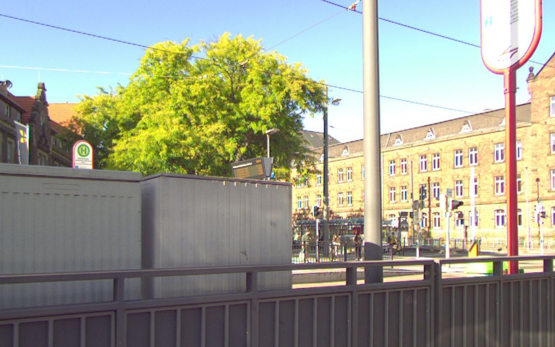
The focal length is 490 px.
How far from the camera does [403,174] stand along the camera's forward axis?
7374 cm

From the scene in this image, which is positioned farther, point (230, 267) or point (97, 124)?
point (97, 124)

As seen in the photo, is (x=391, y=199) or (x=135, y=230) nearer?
(x=135, y=230)

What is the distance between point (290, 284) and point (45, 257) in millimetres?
11880

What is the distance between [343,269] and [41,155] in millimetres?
52959

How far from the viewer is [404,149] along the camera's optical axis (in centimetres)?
7399

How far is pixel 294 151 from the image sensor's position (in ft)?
99.4

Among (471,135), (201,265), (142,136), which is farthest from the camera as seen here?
(471,135)

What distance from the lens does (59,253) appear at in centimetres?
196

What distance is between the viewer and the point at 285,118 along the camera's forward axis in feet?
96.1

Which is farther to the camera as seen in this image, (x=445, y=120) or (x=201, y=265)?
(x=445, y=120)

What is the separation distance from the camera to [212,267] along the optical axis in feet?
7.62

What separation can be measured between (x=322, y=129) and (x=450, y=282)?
29851 mm

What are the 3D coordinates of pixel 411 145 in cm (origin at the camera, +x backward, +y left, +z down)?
(-7316, -1831, -355)

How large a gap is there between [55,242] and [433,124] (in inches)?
2886

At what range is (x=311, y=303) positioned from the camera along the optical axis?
393 inches

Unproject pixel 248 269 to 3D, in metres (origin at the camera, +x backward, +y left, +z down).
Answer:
(-2.35, 0.15, 0.44)

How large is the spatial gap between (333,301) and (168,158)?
57.9ft

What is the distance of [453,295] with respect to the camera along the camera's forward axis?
11.3ft

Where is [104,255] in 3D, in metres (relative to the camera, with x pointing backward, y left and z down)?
(-2.09, 0.77, 0.35)

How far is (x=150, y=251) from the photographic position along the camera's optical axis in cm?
231

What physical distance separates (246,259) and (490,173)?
219ft

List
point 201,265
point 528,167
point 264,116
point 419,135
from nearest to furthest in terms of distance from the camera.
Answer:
point 201,265 < point 264,116 < point 528,167 < point 419,135
